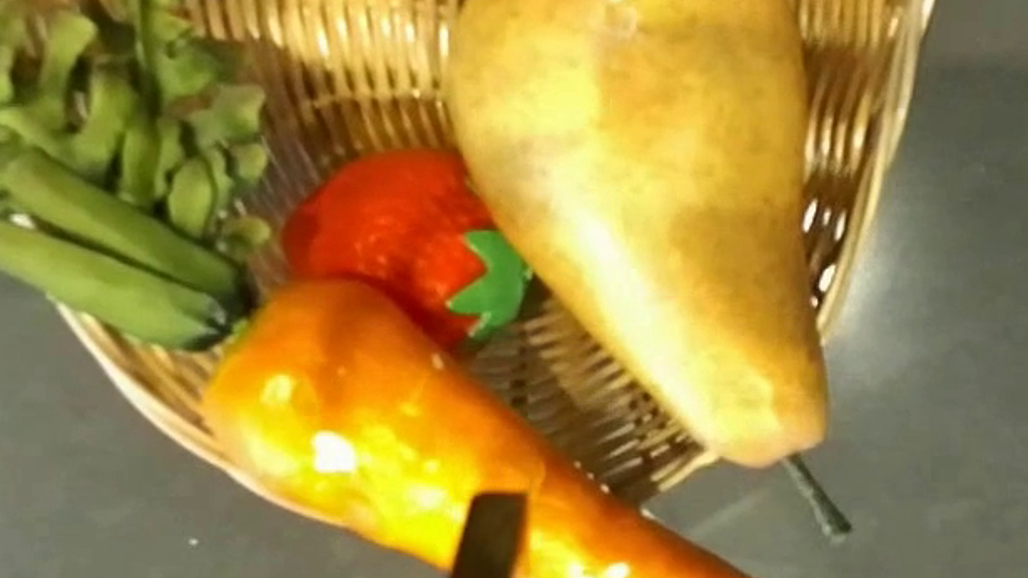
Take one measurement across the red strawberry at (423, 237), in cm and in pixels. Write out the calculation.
True size ≈ 4.6 cm
Opposite edges: (318, 188), (533, 289)
Size in the image = √((533 − 318)² + (289 − 188)²) = 238 px
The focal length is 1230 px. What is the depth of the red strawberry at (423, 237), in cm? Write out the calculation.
Depth = focal length × true size / size in the image = 1230 × 4.6 / 238 = 23.8 cm
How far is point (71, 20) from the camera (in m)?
0.20
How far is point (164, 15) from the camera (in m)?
0.21
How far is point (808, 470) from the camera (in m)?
0.33
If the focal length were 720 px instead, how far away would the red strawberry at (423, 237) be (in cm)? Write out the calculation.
Depth = focal length × true size / size in the image = 720 × 4.6 / 238 = 13.9 cm
